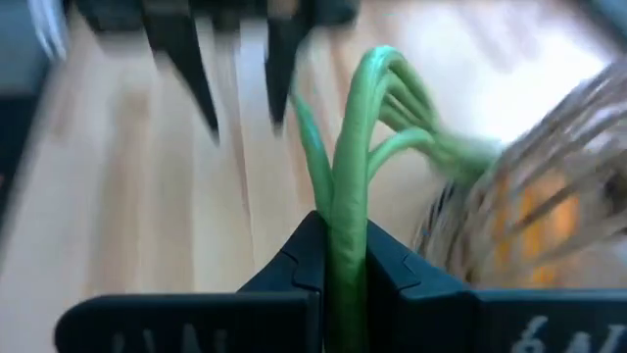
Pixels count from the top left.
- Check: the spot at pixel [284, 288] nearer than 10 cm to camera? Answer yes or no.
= yes
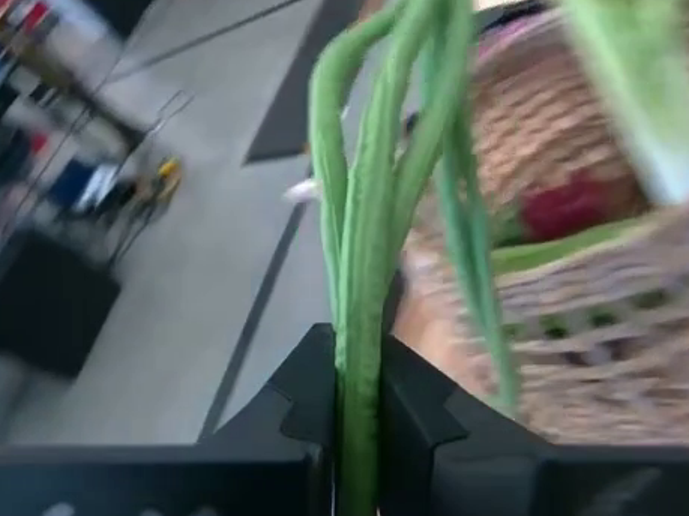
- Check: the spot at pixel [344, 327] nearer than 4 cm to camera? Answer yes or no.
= no
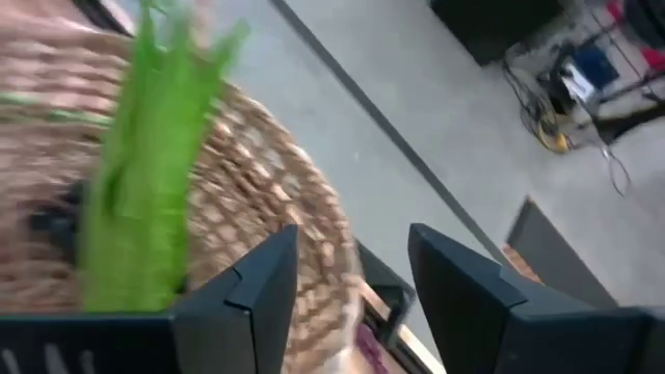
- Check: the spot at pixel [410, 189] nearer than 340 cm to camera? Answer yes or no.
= yes
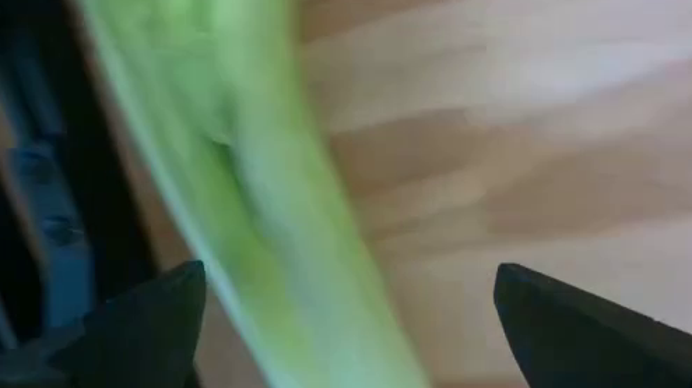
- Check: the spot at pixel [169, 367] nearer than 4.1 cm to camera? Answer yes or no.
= no
